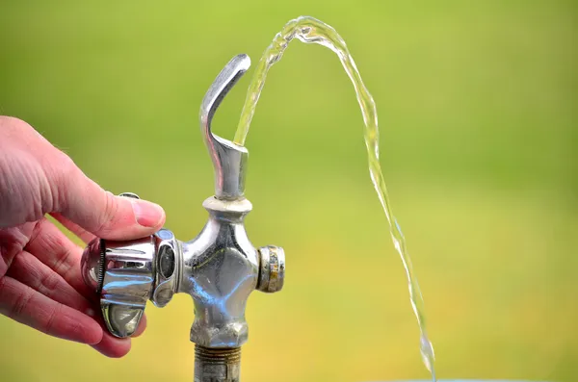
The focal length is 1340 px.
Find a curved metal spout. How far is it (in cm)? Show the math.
Position in the image: (218, 144)
Endpoints: (225, 65), (225, 198)
Span in the image = 198 - 65 = 133 px
True span ~ 6.2 cm
Depth = focal length * true span / span in the image = 1340 * 6.2 / 133 = 62.5 cm
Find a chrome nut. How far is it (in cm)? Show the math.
Position in the image: (271, 268)
Endpoints: (270, 292), (273, 245)
Span in the image = sqrt((273 - 270)**2 + (292 - 245)**2) = 47 px
True span ~ 2.3 cm
Depth = focal length * true span / span in the image = 1340 * 2.3 / 47 = 65.6 cm
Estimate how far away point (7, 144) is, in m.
0.637
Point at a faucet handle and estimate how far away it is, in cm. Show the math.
Position in the image: (131, 276)
Endpoints: (103, 318), (166, 229)
Span in the image = sqrt((166 - 103)**2 + (318 - 229)**2) = 109 px
True span ~ 5.1 cm
Depth = focal length * true span / span in the image = 1340 * 5.1 / 109 = 62.7 cm
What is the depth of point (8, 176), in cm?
63.2
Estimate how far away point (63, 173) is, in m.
0.637
